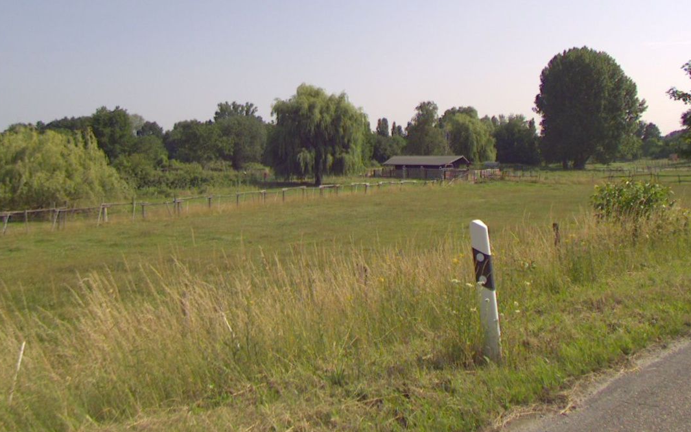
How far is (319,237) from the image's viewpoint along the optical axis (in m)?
29.9

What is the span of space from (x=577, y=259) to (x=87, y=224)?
32.1 meters

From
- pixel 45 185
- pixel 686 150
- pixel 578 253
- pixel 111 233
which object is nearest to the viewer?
pixel 578 253

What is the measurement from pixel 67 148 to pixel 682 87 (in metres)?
37.6

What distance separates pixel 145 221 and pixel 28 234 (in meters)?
7.97

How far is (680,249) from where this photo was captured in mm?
11341

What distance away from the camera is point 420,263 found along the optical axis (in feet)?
61.9

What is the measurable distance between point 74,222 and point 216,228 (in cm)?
993

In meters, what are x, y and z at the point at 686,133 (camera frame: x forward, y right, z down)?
(25.40, 12.74, -3.04)

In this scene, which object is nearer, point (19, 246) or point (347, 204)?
point (19, 246)

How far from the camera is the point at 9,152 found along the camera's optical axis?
42087mm

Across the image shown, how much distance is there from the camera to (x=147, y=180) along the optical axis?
64663 millimetres

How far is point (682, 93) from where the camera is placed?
24272 millimetres

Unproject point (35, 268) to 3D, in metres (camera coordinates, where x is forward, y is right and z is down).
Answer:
(18.71, -9.27, 1.54)

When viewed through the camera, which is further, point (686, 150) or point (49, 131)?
point (49, 131)

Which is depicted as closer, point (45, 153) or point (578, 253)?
point (578, 253)

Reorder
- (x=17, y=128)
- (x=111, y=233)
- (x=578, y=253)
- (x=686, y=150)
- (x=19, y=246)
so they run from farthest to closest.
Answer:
(x=17, y=128)
(x=111, y=233)
(x=19, y=246)
(x=686, y=150)
(x=578, y=253)

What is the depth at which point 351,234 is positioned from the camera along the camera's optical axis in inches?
1190

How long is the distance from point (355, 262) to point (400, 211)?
70.8 ft

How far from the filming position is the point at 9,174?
40.7m

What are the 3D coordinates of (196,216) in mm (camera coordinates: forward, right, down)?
(42066, -9894, 95)

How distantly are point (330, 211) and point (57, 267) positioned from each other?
78.4ft

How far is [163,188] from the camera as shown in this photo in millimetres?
64278
